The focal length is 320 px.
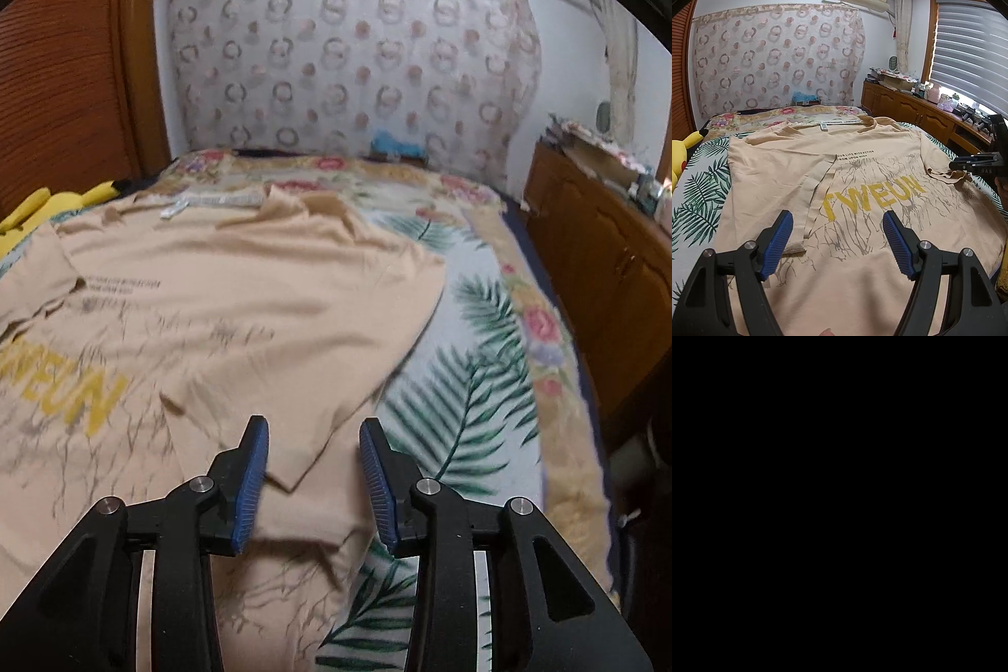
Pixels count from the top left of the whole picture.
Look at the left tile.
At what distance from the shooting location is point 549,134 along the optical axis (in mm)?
1297

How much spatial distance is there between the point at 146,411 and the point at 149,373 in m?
0.027

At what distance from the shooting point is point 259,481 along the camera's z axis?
0.097 m

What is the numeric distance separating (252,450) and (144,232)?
0.970 feet

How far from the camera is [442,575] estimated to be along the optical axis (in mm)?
47

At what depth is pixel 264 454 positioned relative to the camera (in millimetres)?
109

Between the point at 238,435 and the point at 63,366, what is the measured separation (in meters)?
0.150

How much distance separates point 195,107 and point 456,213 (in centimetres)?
185.8

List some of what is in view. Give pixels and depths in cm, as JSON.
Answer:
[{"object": "floral cover", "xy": [544, 331], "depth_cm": 59.9}]

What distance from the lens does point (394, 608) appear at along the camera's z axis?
9.4 centimetres

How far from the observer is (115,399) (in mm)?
153

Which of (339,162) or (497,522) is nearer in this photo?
(497,522)

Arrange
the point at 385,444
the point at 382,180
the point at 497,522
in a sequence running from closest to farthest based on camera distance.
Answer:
the point at 497,522
the point at 385,444
the point at 382,180

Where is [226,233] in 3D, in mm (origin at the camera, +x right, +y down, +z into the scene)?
(-96, -92, 262)

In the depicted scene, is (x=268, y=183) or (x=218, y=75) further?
(x=218, y=75)

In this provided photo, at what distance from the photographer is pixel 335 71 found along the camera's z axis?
138.6 cm

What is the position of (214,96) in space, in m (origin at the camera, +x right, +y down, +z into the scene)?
(-0.763, -1.580, 1.537)

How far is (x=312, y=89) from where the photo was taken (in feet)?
4.878
